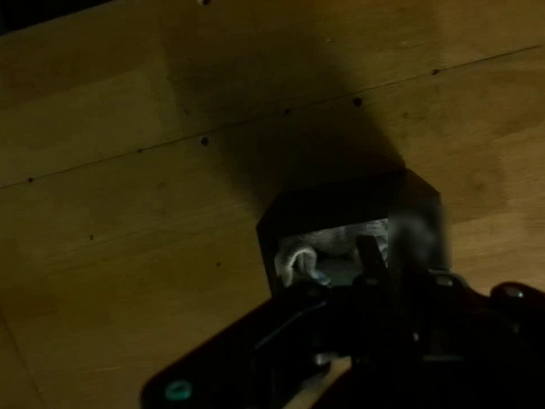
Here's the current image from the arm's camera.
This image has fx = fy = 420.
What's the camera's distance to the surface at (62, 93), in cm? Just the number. 44.9
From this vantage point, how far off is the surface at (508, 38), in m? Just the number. 0.369
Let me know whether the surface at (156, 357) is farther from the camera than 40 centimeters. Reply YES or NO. YES
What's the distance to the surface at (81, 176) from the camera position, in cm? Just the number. 46.5
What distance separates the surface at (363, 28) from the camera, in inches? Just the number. 15.2
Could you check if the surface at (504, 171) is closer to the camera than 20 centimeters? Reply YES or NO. NO
